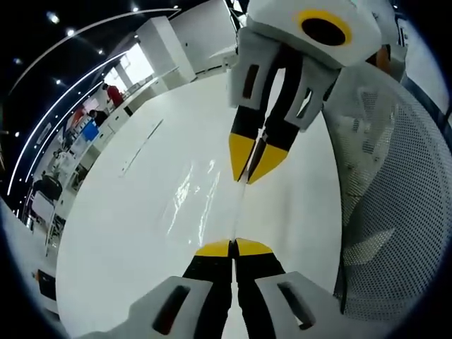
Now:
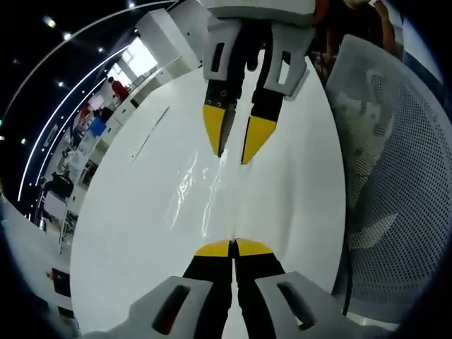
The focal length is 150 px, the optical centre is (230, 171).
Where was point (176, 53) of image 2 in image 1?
[173, 63]
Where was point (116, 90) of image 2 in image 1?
[111, 96]
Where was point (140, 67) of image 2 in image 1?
[136, 75]
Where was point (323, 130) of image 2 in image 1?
[318, 148]
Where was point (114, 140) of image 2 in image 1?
[106, 147]
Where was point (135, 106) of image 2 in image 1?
[129, 114]
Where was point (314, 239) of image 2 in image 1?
[311, 254]
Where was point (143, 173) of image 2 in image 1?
[134, 184]
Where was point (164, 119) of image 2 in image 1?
[158, 129]
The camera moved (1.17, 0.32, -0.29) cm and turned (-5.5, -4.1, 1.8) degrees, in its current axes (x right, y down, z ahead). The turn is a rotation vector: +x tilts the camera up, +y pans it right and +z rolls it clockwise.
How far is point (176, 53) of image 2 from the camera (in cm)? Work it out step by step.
In image 1: (173, 63)
Lens distortion: too large to triangulate
Depth by eye ≈ 290.0 cm
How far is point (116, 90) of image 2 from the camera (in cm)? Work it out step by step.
In image 1: (111, 96)
Lens distortion: too large to triangulate
Depth by eye ≈ 244.2 cm
